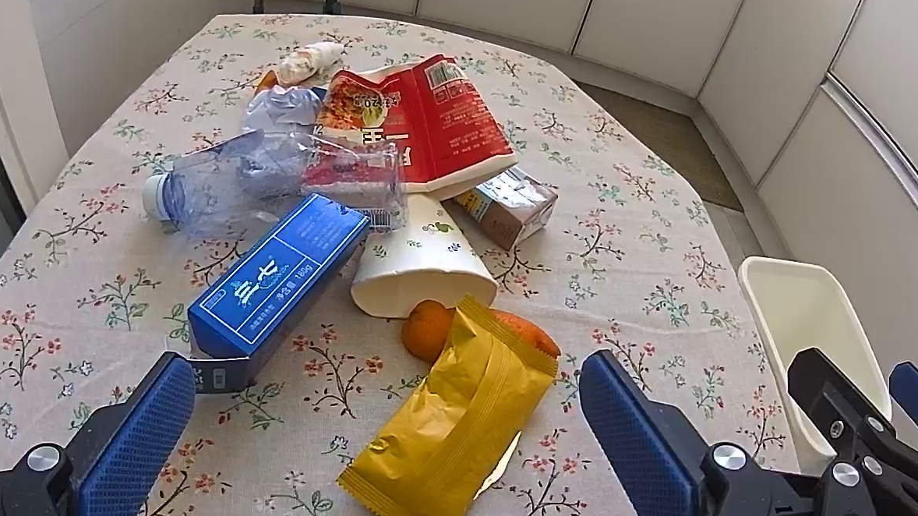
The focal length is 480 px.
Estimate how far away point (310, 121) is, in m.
0.326
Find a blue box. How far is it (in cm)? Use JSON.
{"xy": [281, 286], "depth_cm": 23.4}
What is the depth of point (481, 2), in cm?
103.2
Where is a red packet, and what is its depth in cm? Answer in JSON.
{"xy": [429, 122], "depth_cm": 32.3}
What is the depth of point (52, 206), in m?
0.304
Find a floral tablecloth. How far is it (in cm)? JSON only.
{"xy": [94, 309], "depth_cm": 26.1}
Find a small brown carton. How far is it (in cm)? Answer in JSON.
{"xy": [507, 208], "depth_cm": 33.4}
